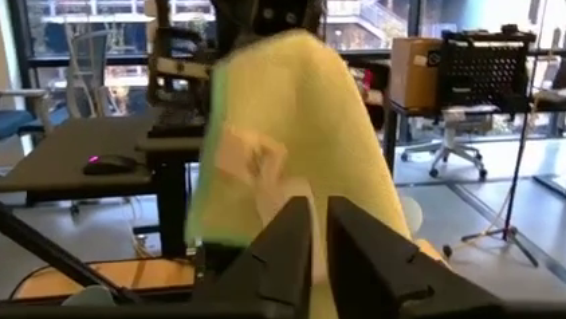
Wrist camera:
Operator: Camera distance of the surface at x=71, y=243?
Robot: 253 centimeters
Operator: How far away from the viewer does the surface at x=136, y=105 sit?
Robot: 343 centimeters
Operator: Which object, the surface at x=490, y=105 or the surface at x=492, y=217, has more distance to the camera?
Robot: The surface at x=492, y=217
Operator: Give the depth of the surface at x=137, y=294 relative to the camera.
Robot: 73 centimeters
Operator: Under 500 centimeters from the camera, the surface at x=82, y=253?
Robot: Yes
